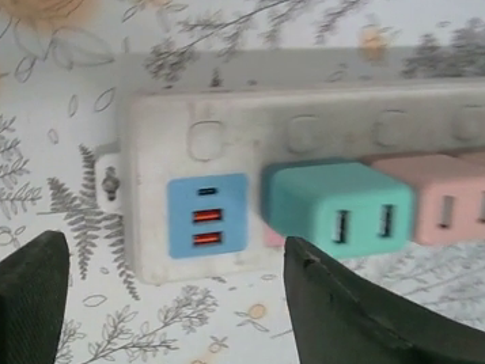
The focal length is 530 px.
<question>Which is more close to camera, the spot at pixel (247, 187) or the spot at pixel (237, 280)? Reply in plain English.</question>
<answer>Between the spot at pixel (247, 187) and the spot at pixel (237, 280), the one closer to the camera is the spot at pixel (247, 187).</answer>
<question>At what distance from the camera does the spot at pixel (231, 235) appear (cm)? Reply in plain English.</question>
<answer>Relative to the camera, the spot at pixel (231, 235) sits at a depth of 22.5 cm.</answer>
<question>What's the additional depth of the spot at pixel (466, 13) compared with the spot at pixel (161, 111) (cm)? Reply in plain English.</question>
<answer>The additional distance from the camera to the spot at pixel (466, 13), beyond the spot at pixel (161, 111), is 7.8 cm.</answer>
